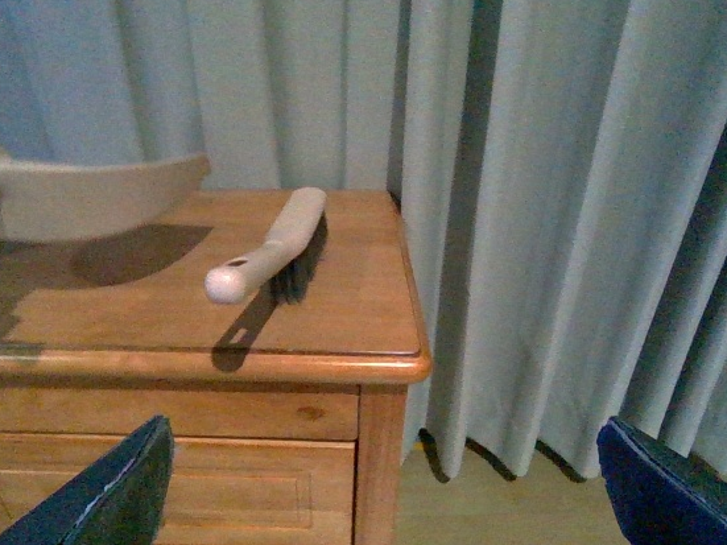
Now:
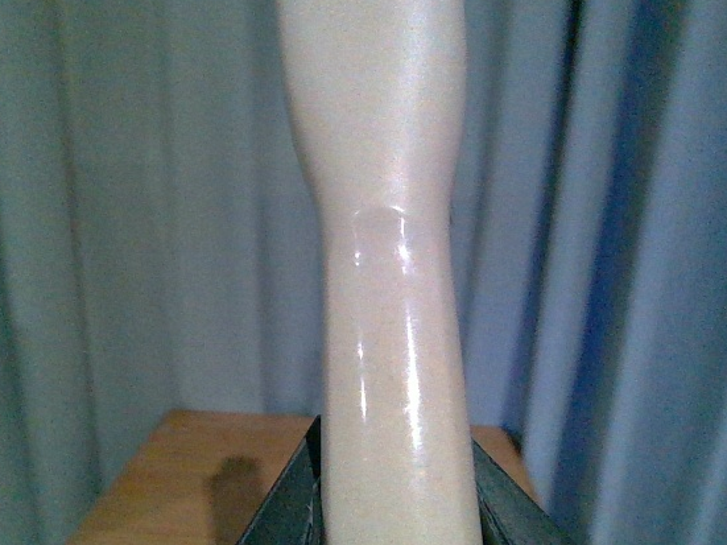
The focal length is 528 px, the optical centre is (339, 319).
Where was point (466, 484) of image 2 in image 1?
on the gripper
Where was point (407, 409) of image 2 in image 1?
moved
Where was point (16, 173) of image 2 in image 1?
out of view
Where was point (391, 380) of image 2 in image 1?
moved
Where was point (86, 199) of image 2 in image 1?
out of view
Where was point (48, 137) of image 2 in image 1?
out of view
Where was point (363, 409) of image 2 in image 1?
moved
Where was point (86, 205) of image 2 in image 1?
out of view
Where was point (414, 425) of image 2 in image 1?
moved
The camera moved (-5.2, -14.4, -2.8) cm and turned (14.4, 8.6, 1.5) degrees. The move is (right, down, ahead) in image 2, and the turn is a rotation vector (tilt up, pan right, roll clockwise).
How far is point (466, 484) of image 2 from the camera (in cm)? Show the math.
Match in image 1: it moves with the camera, so can't triangulate
Estimated depth ~ 7.6 cm
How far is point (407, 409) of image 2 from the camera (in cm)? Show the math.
Match in image 1: it moved, so can't triangulate
Estimated depth ~ 7.7 cm
